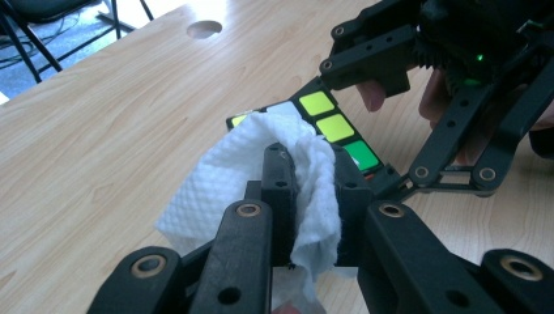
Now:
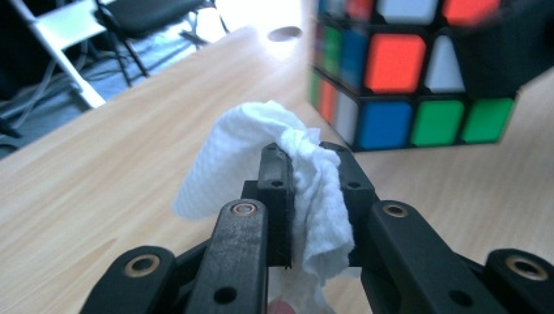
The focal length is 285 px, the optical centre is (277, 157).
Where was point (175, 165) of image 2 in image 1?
[86, 180]
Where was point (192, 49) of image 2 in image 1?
[113, 34]
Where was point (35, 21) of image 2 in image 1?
out of view
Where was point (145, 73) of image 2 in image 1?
[55, 65]
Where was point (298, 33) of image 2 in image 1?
[220, 28]
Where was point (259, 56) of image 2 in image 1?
[177, 54]
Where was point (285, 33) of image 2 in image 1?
[206, 28]
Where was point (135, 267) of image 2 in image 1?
on the gripper
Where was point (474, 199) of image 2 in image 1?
hidden
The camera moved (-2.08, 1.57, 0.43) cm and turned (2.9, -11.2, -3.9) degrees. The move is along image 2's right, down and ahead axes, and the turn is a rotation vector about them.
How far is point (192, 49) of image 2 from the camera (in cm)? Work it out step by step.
Match in image 1: (113, 34)
Lens distortion: small
Without the rotation = (113, 34) rotated by (-2.9, 11.2, 3.9) degrees = (190, 52)
Parallax in y = 52 − 49 = 3 px, too small to triangulate
Depth by eye ≈ 162.7 cm
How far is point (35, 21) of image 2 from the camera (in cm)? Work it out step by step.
Match in image 1: out of view, so can't triangulate
Depth by eye ≈ 136.4 cm
